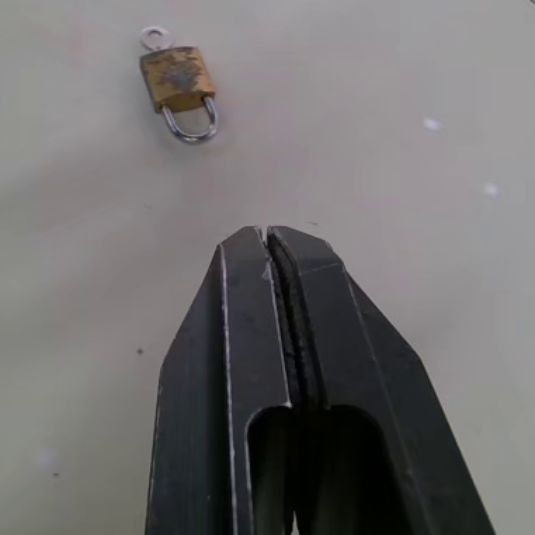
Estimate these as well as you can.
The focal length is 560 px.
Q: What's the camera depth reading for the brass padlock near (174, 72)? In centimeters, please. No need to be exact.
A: Estimated at 20 cm.
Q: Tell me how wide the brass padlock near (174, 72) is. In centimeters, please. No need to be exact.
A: About 2 cm, judging by the image.
